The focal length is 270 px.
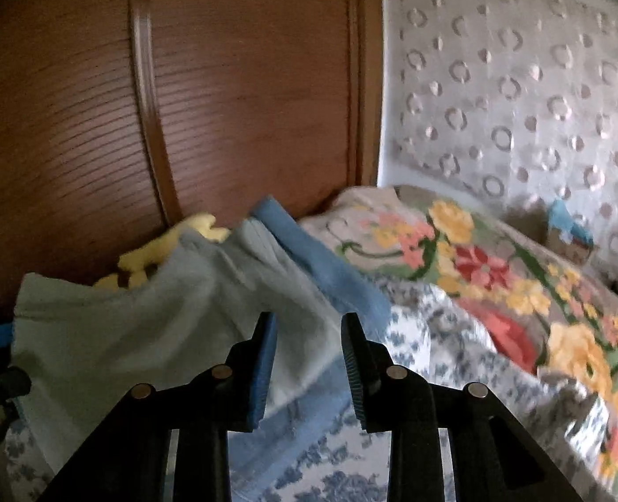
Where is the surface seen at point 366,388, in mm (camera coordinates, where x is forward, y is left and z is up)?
(69, -16, -38)

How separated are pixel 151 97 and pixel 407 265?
2.398ft

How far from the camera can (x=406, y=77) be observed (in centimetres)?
145.7

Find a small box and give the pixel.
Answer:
(569, 239)

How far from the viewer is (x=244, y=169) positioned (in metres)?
0.742

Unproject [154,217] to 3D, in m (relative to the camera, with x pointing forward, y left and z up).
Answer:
(0.621, 0.391, 0.087)

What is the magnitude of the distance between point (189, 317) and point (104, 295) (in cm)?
8.2

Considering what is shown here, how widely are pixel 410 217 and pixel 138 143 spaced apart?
30.33 inches

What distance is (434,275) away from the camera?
0.643 meters

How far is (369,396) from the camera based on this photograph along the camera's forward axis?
0.222 ft

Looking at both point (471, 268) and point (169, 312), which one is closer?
point (169, 312)

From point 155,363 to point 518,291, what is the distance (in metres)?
0.810

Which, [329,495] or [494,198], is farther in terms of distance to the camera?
[494,198]

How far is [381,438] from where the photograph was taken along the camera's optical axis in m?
0.177

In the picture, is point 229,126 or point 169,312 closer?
point 169,312

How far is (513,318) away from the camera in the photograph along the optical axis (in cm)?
52.9

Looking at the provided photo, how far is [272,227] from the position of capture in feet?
0.720

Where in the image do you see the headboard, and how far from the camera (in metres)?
(205, 85), 0.550 metres

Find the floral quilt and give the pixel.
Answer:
(509, 270)

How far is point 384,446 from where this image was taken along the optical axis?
0.561 ft
